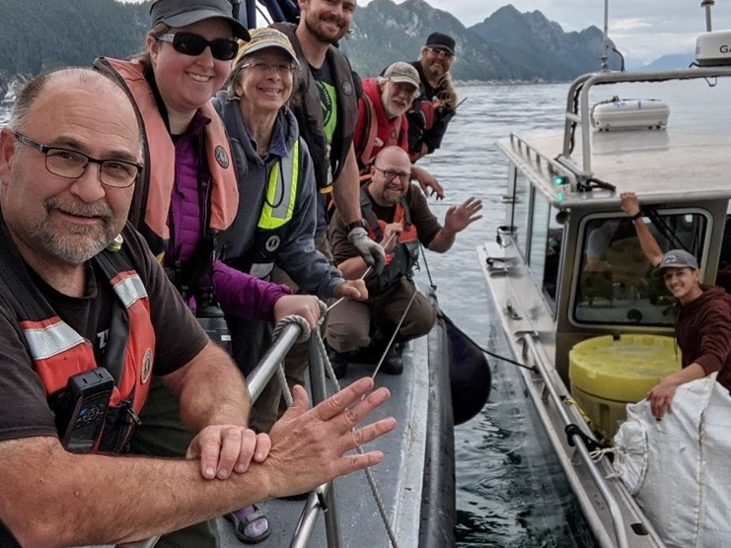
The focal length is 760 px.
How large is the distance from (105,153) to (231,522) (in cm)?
178

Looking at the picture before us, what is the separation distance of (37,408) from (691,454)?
2.59 m

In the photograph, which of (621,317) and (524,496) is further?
(524,496)

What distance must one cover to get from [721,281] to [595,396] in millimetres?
1503

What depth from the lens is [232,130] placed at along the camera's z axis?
117 inches

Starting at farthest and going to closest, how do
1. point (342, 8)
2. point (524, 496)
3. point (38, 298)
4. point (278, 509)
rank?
point (524, 496) > point (342, 8) > point (278, 509) > point (38, 298)

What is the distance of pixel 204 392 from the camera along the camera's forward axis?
6.36 feet

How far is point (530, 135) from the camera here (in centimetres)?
684

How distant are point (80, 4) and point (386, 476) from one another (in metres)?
11.0

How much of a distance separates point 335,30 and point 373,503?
2268 mm

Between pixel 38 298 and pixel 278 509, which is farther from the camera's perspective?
pixel 278 509

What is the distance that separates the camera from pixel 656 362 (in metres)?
4.04

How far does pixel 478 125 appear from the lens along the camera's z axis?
37.0 m

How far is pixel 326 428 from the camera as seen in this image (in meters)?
1.61

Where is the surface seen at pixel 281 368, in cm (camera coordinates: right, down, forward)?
(-23, 26, 220)

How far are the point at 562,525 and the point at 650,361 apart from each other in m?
1.12

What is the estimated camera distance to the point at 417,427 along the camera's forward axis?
3780 millimetres

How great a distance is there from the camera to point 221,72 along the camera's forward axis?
2.59m

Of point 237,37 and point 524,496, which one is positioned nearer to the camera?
point 237,37

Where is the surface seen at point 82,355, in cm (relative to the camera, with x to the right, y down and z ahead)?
(-58, 17, 165)

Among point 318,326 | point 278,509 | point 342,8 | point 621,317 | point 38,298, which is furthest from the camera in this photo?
point 621,317

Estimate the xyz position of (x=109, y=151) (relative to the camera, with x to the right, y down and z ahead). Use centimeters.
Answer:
(-55, -27, 171)

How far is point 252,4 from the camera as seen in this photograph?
7.21 meters
